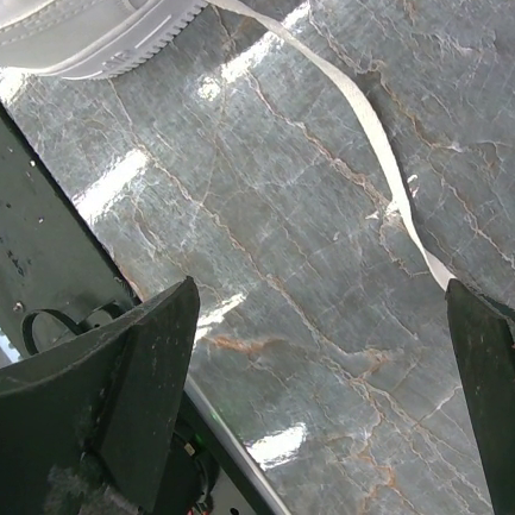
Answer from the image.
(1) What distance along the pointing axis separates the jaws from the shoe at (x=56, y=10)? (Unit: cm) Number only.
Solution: 7.5
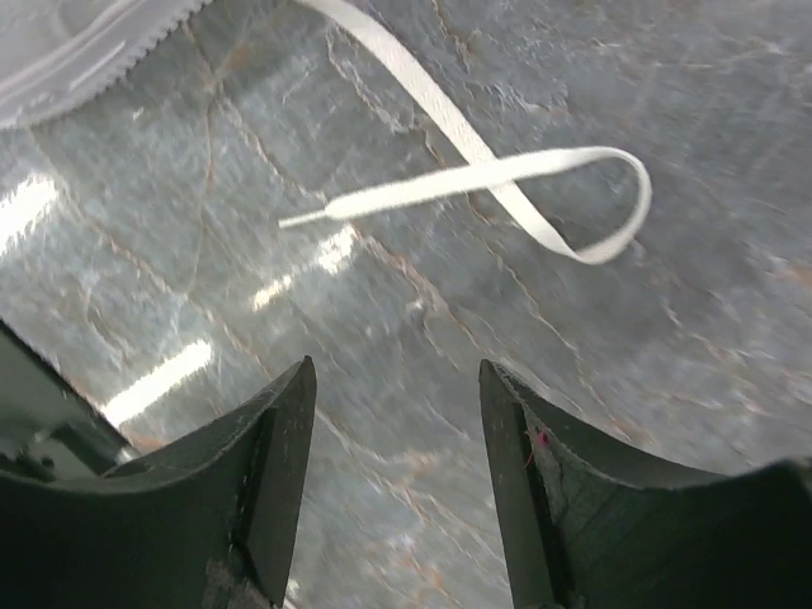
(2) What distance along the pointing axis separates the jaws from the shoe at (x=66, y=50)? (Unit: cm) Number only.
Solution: 5.2
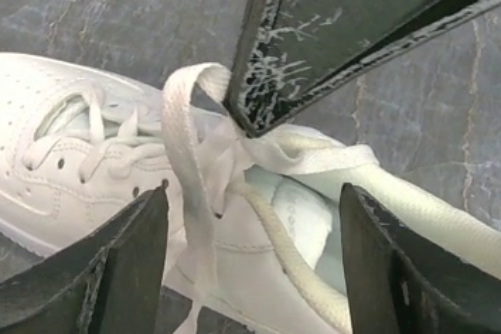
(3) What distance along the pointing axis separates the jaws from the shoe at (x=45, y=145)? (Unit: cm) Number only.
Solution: 5.6
